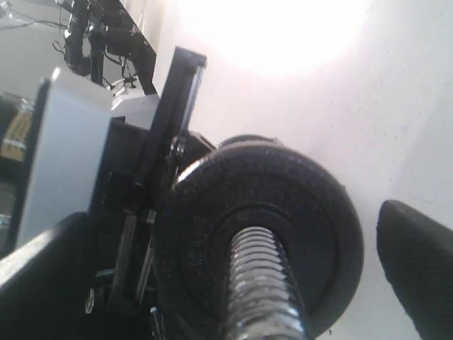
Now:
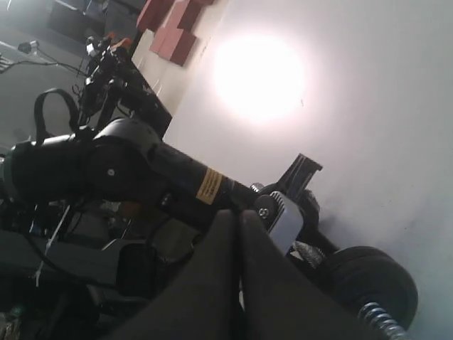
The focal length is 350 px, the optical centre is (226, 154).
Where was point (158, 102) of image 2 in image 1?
[145, 39]
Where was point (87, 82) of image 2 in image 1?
[66, 35]
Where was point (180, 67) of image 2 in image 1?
out of view
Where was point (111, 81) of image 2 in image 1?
[90, 28]
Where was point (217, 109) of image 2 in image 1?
[192, 26]
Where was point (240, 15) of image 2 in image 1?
out of view
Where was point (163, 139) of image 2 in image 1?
[153, 79]
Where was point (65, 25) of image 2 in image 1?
out of view
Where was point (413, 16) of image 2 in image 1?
out of view
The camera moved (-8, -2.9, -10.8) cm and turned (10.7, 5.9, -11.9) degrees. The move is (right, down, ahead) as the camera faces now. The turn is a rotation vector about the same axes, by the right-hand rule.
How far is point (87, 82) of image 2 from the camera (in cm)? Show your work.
Same point in image 1: (66, 35)
Lens distortion: small
Without the rotation = (66, 35) rotated by (-10.7, -5.9, 11.9) degrees = (52, 67)
Parallax in x = 52 - 87 = -35 px
Pixels from centre = 52 - 226 = -174 px
Depth = (focal length · move right - pixels from centre · move ahead) / parallax = (350 · (-8) - (-174) · (-10.8)) / (-35) = (-2800 - 1879.2) / (-35) = -4679.2 / (-35) = 133.7 cm
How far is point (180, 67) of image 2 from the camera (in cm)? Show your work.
Same point in image 1: out of view, so can't triangulate
Depth by eye ≈ 124.2 cm
